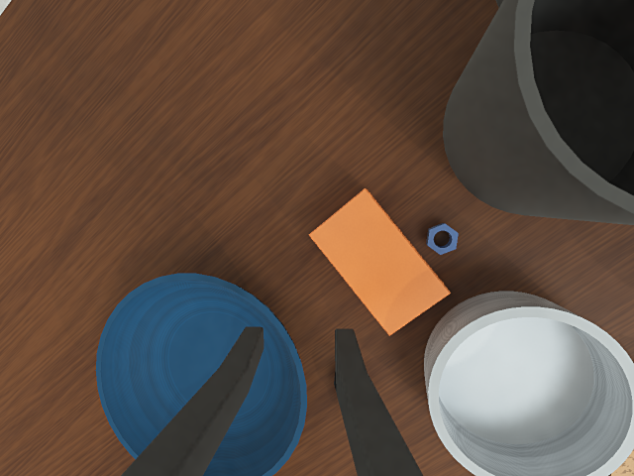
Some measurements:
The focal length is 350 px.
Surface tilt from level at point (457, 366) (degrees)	0 degrees
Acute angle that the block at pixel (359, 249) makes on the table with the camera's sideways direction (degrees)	50 degrees
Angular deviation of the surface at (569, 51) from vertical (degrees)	90 degrees
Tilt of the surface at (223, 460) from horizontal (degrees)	50 degrees
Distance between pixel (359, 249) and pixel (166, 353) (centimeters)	13 centimetres
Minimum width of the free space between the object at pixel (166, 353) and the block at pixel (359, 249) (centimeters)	4 centimetres
